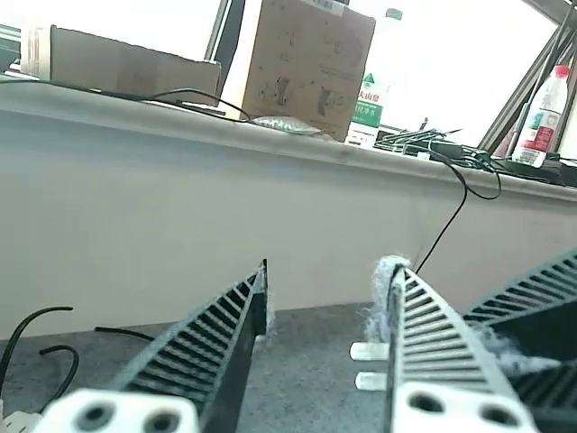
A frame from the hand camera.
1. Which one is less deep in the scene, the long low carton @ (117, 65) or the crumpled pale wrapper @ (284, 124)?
long low carton
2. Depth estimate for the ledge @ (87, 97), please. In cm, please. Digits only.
40.2
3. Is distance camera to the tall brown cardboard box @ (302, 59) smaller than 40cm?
No.
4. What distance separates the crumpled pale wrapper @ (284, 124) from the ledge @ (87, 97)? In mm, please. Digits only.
223
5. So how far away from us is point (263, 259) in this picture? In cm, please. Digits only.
57.8
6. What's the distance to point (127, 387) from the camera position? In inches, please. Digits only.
3.2
